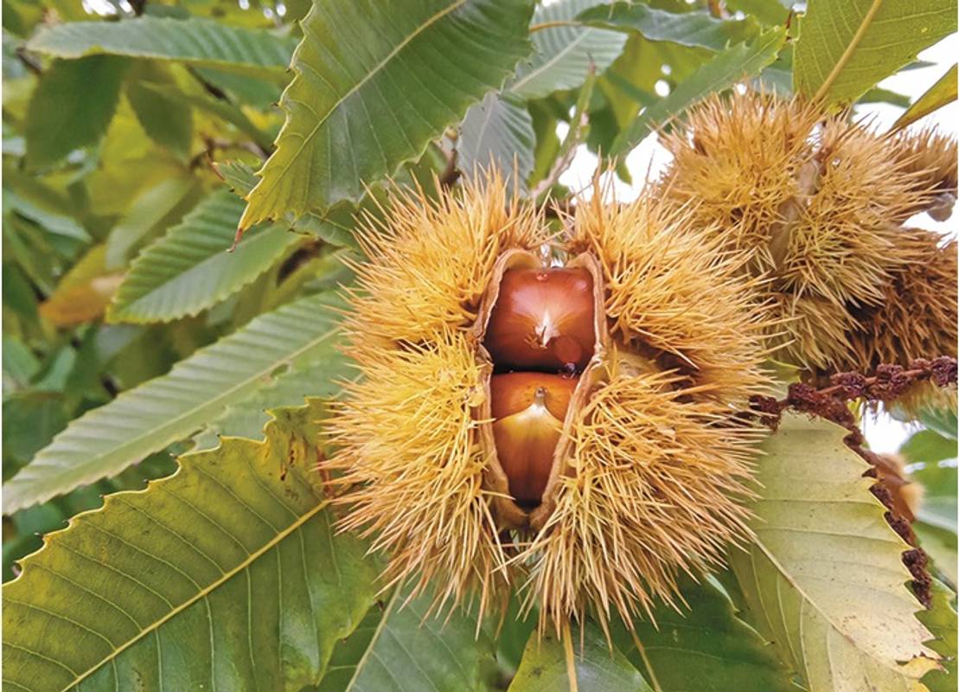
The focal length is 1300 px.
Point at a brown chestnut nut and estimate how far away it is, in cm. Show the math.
Position in the image: (528, 428)
Edges: (521, 506), (533, 373)
Apparent size = √((533 - 521)² + (506 - 373)²) = 134 px
Real size ≈ 2.6 cm
Distance = focal length × real size / apparent size = 1300 × 2.6 / 134 = 25.2 cm
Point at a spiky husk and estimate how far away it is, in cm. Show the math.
Position in the image: (617, 438)
Edges: (349, 384), (756, 434)
Apparent size = √((756 - 349)² + (434 - 384)²) = 410 px
Real size ≈ 8.1 cm
Distance = focal length × real size / apparent size = 1300 × 8.1 / 410 = 25.7 cm
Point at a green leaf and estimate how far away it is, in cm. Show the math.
Position in the image: (828, 567)
Edges: (783, 419), (865, 690)
Apparent size = √((865 - 783)² + (690 - 419)²) = 283 px
Real size ≈ 5.7 cm
Distance = focal length × real size / apparent size = 1300 × 5.7 / 283 = 26.2 cm
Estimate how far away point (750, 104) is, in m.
0.293
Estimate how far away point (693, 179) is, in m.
0.297
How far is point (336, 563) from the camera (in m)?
0.281
